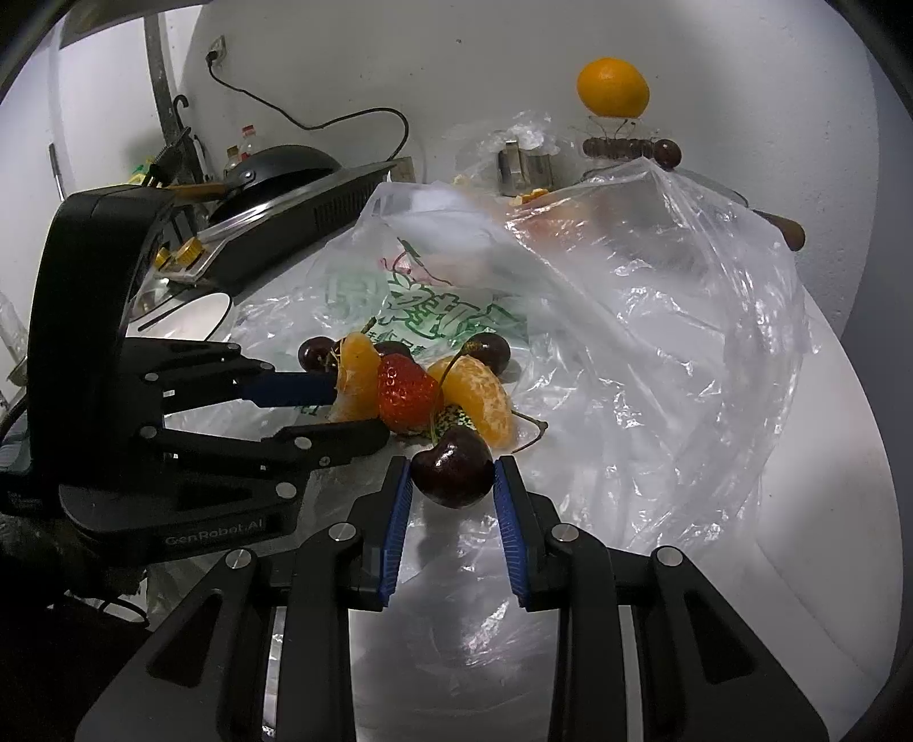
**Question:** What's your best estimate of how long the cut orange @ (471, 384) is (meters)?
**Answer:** Approximately 0.040 meters

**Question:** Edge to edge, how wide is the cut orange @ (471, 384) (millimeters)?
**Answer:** Approximately 20 millimeters

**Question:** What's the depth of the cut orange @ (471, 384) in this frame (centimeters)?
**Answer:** Approximately 15.3 centimeters

